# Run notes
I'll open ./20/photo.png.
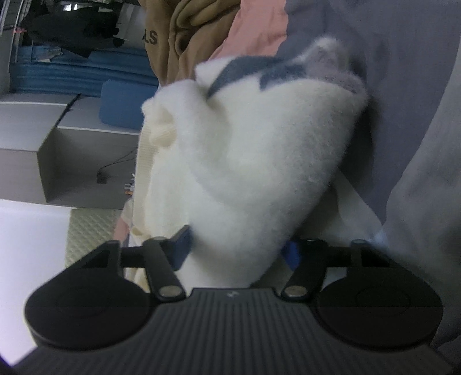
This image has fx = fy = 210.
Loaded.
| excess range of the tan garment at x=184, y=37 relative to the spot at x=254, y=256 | 24.7 centimetres |
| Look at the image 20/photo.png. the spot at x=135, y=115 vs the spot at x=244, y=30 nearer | the spot at x=244, y=30 |
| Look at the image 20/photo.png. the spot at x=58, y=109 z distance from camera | 136.6 centimetres |
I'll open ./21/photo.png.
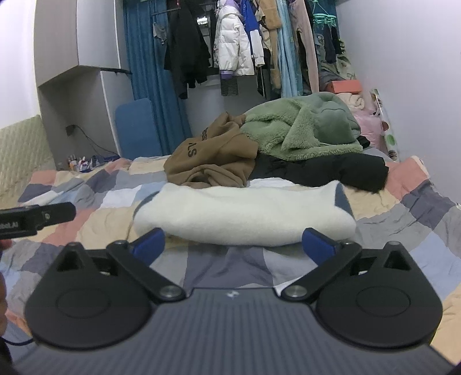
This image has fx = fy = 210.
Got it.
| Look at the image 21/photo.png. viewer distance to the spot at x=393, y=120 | 150.0 centimetres |
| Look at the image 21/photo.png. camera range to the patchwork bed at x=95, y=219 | 63.9 centimetres |
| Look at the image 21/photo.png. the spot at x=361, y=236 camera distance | 38.6 centimetres |
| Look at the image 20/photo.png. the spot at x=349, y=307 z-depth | 4.4 centimetres |
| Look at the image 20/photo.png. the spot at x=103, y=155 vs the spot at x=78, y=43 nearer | the spot at x=78, y=43 |
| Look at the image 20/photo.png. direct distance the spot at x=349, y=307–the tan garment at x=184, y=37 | 48.1 centimetres |
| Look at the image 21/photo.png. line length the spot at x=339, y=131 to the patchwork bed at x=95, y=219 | 96.6 centimetres |
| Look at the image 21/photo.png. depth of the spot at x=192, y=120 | 261.4 centimetres |
